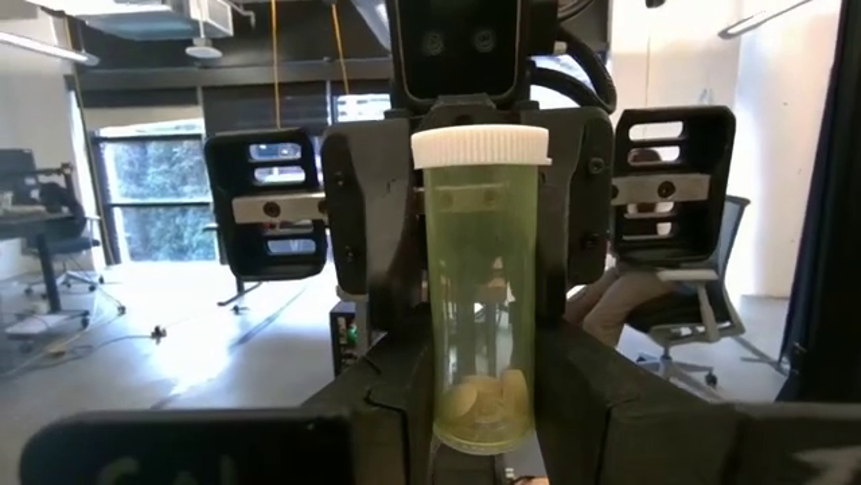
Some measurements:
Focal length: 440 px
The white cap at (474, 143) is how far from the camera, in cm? About 8.0 cm
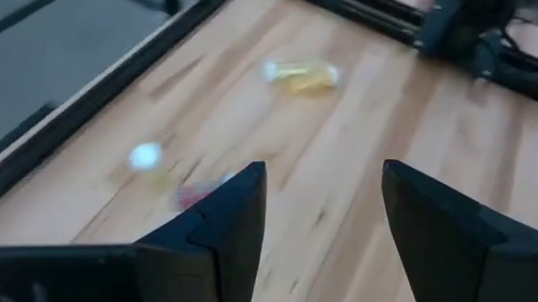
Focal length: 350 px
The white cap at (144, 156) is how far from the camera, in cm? About 34.3 cm
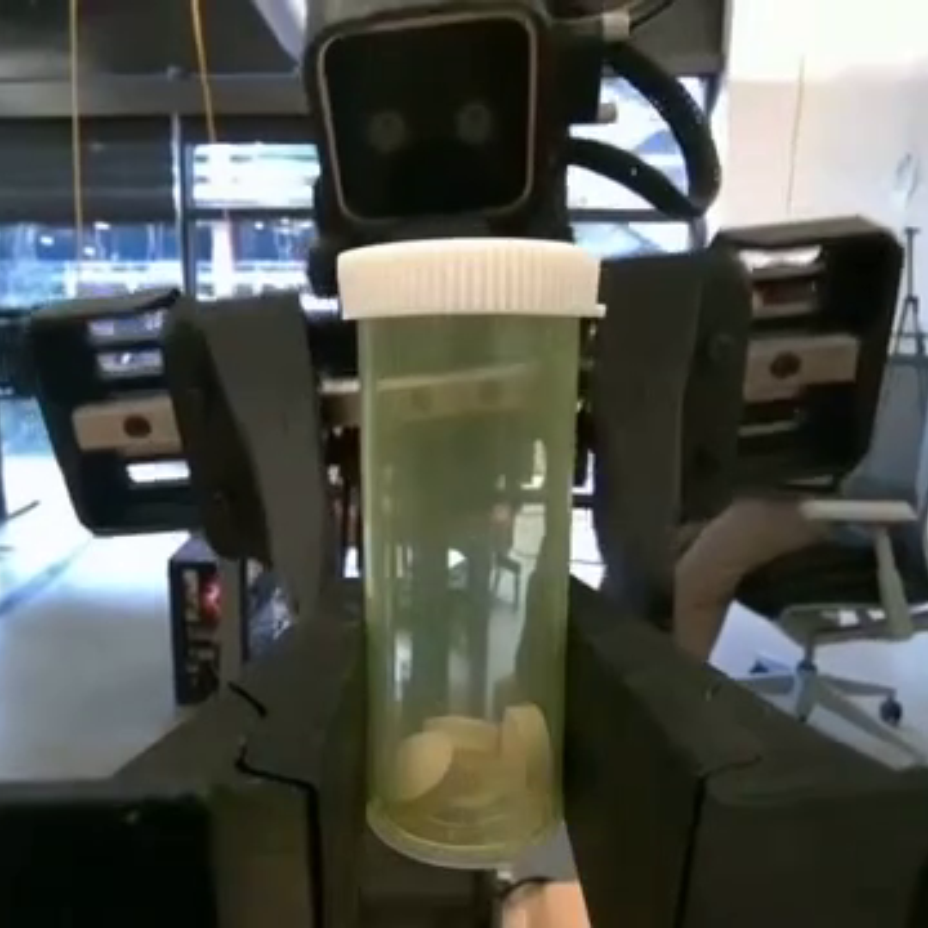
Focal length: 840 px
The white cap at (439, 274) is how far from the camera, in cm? About 8.1 cm
